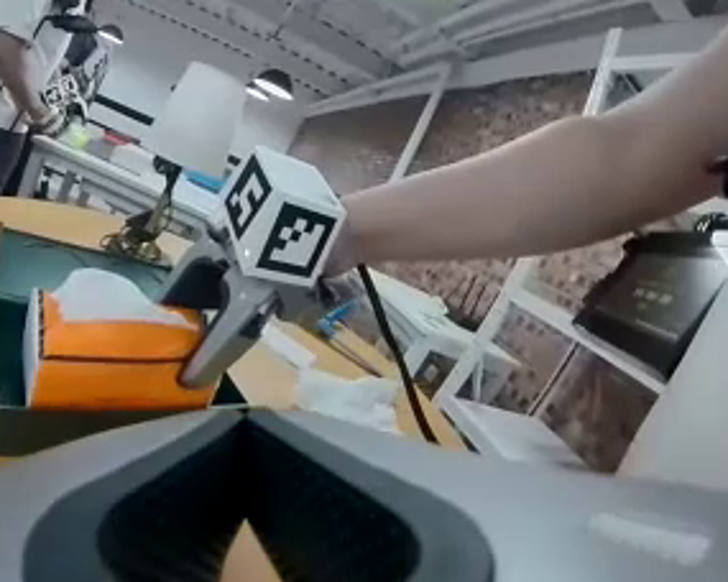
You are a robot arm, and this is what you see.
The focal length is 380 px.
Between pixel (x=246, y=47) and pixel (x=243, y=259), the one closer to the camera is pixel (x=243, y=259).
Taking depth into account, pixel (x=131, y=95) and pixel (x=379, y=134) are 11.5 ft apart.
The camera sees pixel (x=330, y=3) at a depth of 11.2 ft.
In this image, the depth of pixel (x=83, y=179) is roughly 3.7 ft.
